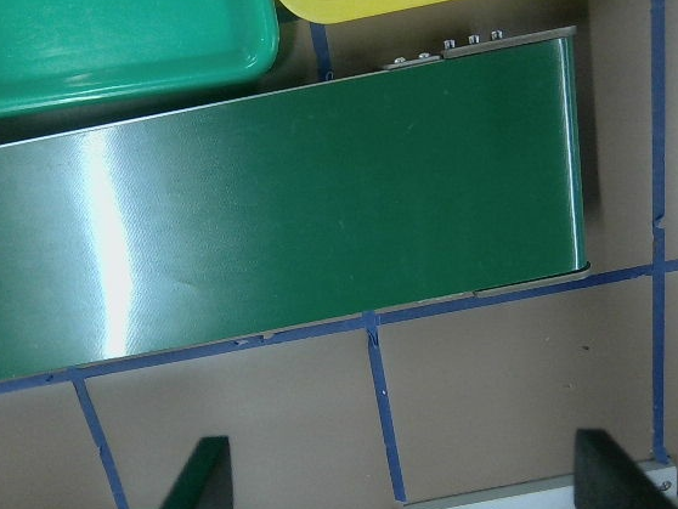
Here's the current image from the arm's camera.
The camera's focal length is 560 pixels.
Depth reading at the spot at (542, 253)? 14.4 inches
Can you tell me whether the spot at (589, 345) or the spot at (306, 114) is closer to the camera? The spot at (306, 114)
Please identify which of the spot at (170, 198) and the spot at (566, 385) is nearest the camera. The spot at (170, 198)
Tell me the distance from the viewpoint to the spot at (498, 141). 13.5 inches
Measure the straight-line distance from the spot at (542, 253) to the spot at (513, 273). 0.9 inches
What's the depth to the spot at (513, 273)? 14.5 inches
